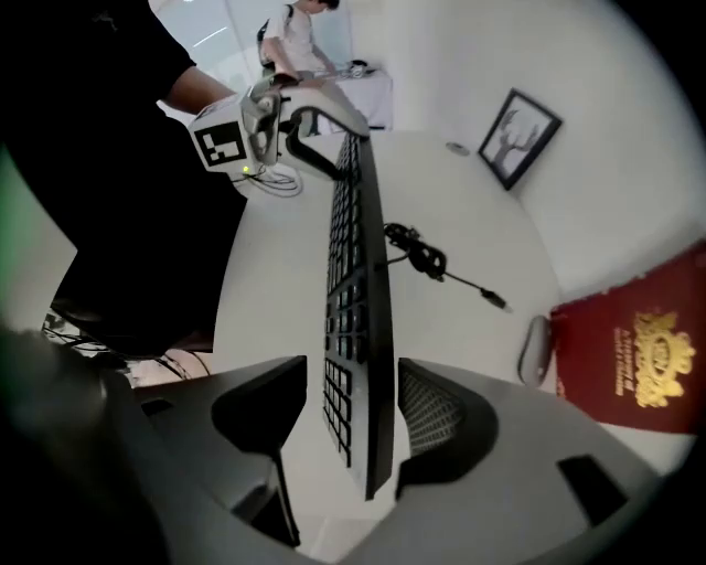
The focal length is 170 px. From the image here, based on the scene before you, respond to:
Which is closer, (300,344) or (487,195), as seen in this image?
(300,344)

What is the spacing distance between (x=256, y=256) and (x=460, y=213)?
0.346m

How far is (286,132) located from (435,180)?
27.0 cm

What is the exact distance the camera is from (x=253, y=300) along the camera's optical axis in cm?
21.6

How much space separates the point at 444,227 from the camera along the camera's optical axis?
0.771ft

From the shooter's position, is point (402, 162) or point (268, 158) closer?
point (268, 158)

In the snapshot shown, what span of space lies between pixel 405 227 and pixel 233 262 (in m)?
0.284

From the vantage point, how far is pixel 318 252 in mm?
236

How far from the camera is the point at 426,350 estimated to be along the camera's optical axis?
0.177 m

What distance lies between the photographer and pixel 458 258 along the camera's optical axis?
0.215m

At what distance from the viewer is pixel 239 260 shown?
24.2 cm

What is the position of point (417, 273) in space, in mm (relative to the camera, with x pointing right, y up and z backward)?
(85, 9, -212)

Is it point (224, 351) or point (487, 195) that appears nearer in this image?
point (224, 351)

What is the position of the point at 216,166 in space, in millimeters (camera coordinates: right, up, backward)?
(-172, 144, -149)

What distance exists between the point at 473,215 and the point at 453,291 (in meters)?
0.155

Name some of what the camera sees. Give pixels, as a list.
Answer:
- keyboard (353, 287)

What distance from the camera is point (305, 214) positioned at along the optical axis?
0.263 meters

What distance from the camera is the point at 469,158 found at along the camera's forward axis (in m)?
0.308
